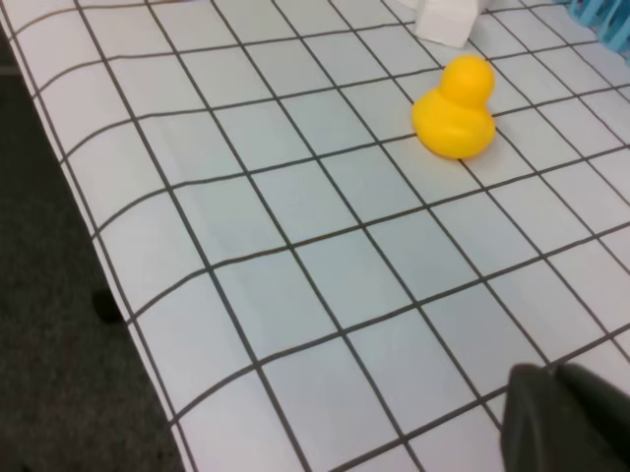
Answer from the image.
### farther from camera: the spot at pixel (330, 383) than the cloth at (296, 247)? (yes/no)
no

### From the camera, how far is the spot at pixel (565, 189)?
341 millimeters

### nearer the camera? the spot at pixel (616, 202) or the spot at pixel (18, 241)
the spot at pixel (616, 202)

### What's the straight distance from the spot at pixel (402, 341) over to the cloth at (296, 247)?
64 millimeters

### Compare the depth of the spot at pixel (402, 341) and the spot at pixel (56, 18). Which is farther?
the spot at pixel (56, 18)

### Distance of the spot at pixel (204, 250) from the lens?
263 millimeters

